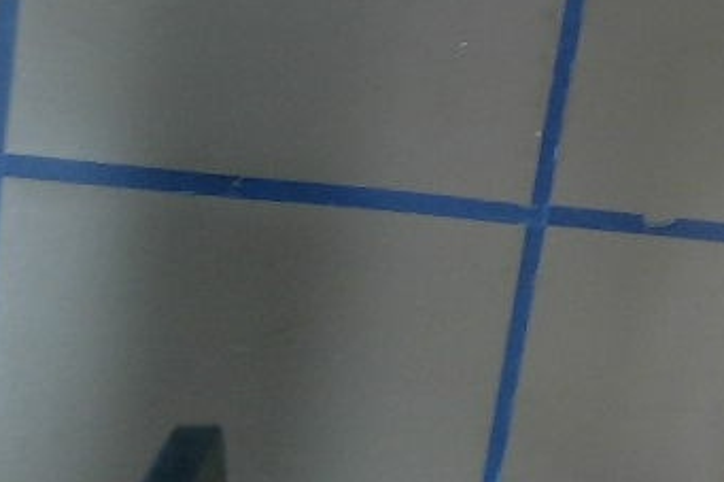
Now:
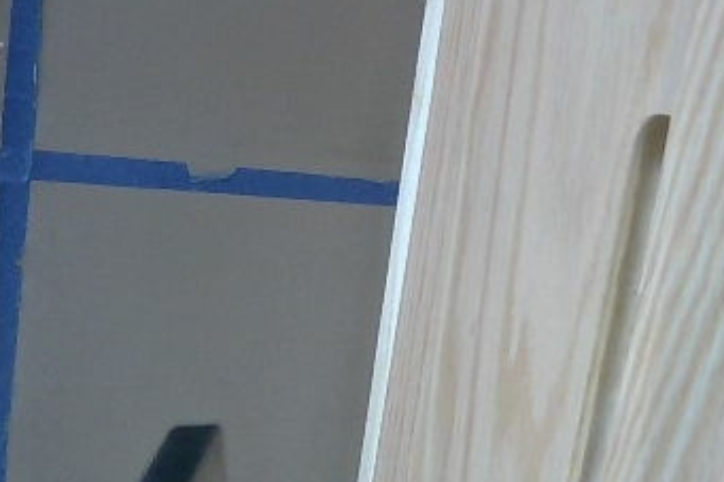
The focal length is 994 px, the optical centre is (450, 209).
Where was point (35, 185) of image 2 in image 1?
[548, 229]
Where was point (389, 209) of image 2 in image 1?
out of view
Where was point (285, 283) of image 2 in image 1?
[703, 303]
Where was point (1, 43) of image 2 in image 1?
[535, 131]
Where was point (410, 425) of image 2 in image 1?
out of view
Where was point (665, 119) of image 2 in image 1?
out of view
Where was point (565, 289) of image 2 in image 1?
out of view
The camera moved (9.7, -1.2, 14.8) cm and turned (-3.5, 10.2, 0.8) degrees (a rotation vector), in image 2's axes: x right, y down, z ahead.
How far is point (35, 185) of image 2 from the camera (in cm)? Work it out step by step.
Match in image 1: (548, 229)
Lens distortion: small
Corrected for the turn = (548, 229) rotated by (3.5, -10.2, -0.8) degrees = (370, 168)
Shift in x = 370 - 35 = 335 px
Pixels from centre = 370 - 450 = -80 px
Depth = (focal length * move right - pixels from centre * move ahead) / shift = (994 * 9.7 - (-80) * 14.8) / 335 = (9641.8 - (-1184)) / 335 = 10825.8 / 335 = 32.3 cm
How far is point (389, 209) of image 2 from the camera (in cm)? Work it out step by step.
Match in image 1: out of view, so can't triangulate
Depth by eye: about 37.6 cm
